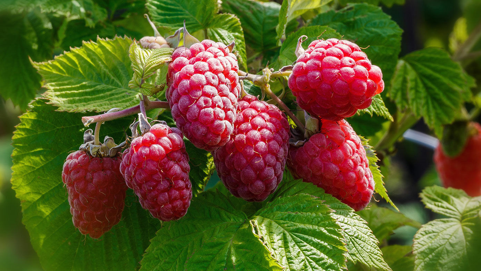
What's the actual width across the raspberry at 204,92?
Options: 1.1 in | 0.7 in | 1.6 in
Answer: 0.7 in
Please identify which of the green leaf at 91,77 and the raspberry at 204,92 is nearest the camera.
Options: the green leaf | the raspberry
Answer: the raspberry
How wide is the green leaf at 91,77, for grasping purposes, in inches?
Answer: 0.8 in.
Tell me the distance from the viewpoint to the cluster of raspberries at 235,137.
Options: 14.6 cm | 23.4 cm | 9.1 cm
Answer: 14.6 cm
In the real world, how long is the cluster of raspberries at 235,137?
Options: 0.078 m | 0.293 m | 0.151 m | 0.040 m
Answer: 0.078 m
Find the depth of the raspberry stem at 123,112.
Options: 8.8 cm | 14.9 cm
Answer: 14.9 cm
